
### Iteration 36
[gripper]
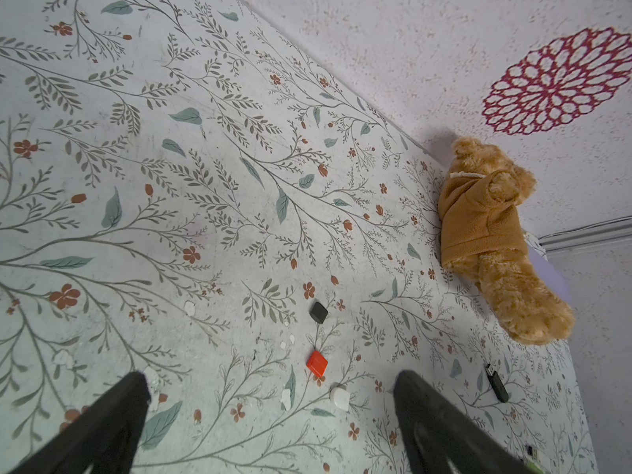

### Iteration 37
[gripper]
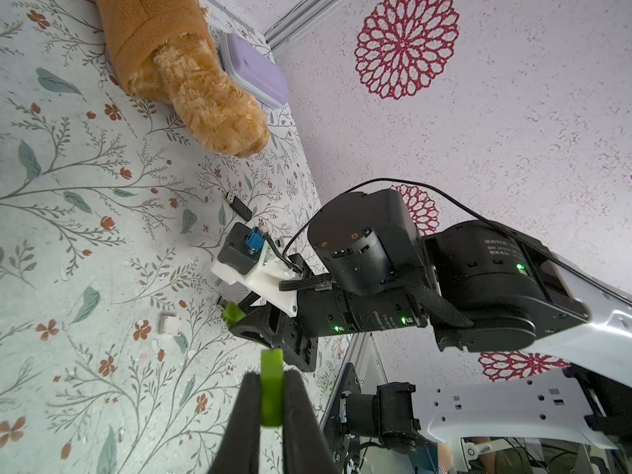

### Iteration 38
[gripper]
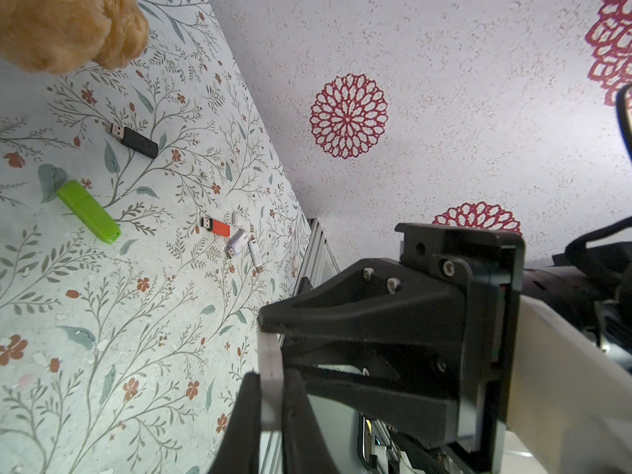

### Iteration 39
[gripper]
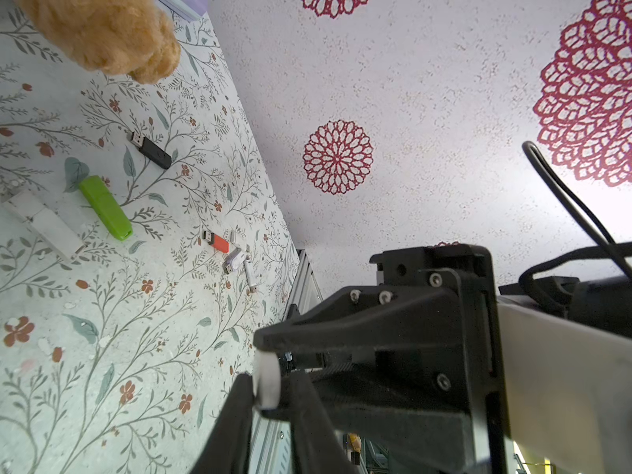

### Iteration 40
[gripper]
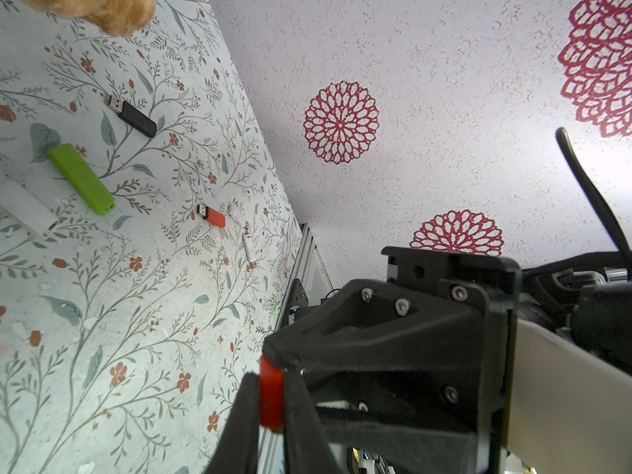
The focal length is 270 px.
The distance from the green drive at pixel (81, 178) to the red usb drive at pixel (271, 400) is 242 mm.
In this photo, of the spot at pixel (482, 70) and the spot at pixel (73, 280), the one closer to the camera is the spot at pixel (73, 280).
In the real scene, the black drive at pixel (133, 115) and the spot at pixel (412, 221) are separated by 683 mm, point to point.
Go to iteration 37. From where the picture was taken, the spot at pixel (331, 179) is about 769 mm away.
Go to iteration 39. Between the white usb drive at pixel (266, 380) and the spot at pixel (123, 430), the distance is 204 mm.
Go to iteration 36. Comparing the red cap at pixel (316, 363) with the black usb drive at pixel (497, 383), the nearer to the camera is the red cap.
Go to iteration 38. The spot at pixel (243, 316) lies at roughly 388 mm from the camera.
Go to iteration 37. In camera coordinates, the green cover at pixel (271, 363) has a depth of 87 mm.
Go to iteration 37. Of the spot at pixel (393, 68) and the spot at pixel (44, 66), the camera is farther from the spot at pixel (393, 68).
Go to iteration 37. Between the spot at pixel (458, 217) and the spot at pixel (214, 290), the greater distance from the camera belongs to the spot at pixel (458, 217).
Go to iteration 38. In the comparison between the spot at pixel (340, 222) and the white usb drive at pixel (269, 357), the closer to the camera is the white usb drive at pixel (269, 357).
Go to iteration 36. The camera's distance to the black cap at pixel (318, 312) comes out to 286 mm.
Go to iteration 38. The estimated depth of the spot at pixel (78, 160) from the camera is 221 mm.
